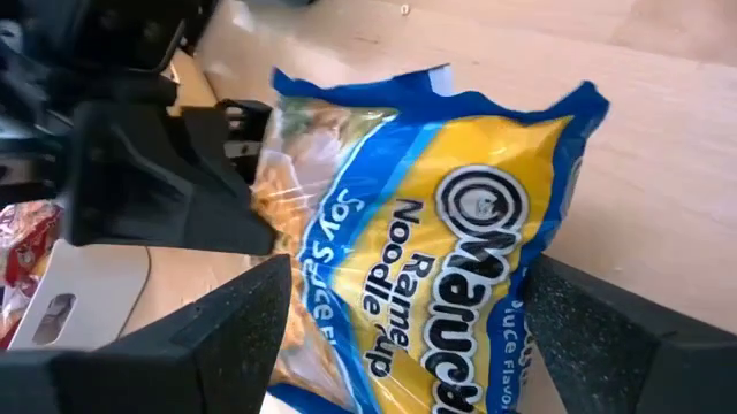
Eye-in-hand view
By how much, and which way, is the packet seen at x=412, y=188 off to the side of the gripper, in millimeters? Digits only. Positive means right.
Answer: +1
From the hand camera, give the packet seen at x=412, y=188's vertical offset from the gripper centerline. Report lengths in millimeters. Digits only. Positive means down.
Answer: -27
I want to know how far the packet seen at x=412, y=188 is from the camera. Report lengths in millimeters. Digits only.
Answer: 95
